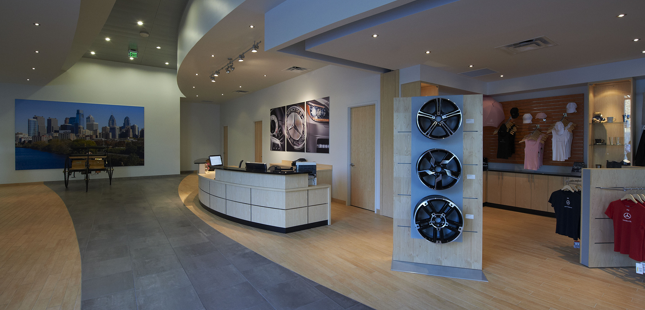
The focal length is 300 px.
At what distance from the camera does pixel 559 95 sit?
630cm

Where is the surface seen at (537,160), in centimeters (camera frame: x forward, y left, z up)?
(647, -463, -12)

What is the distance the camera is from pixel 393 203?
3692 mm

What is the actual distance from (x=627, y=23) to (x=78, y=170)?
12105mm

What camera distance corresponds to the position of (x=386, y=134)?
19.0ft

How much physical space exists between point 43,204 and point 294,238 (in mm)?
6378

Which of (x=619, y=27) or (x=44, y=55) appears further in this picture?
(x=44, y=55)

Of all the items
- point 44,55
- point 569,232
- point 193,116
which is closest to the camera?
point 569,232

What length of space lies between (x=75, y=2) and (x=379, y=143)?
5.39 m

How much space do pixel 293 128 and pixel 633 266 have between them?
7238 mm

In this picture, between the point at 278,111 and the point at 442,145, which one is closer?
the point at 442,145

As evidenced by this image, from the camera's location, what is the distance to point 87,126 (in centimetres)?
1050

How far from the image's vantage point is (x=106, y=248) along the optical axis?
13.3ft

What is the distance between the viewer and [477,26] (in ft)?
11.5

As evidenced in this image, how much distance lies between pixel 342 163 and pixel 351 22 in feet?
12.7

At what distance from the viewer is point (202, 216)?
5.91m

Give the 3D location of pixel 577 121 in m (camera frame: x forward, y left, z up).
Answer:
(6.11, -5.17, 0.68)

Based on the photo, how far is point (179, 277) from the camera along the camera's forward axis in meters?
3.19

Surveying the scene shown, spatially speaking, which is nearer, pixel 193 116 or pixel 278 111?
pixel 278 111

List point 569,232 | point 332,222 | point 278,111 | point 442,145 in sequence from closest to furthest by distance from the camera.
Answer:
point 442,145, point 569,232, point 332,222, point 278,111

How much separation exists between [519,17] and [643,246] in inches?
110

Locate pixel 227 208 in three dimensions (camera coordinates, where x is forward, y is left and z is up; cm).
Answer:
(563, 179, -102)

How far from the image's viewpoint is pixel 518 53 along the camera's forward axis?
4580 millimetres
